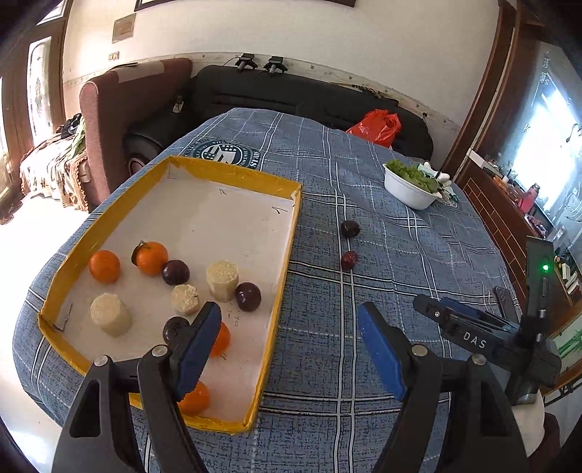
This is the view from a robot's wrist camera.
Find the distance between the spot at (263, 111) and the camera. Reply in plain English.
The spot at (263, 111) appears at a camera distance of 63.1 cm.

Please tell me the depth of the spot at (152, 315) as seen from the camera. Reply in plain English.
From the lens, the spot at (152, 315) is about 18.2 cm away.

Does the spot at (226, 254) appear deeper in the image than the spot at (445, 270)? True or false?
false

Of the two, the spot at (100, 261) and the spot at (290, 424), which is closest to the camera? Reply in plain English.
Of the two, the spot at (100, 261) and the spot at (290, 424), the one nearest the camera is the spot at (290, 424).

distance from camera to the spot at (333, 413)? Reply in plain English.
The distance between the camera and the spot at (333, 413) comes out to 15.9 cm.

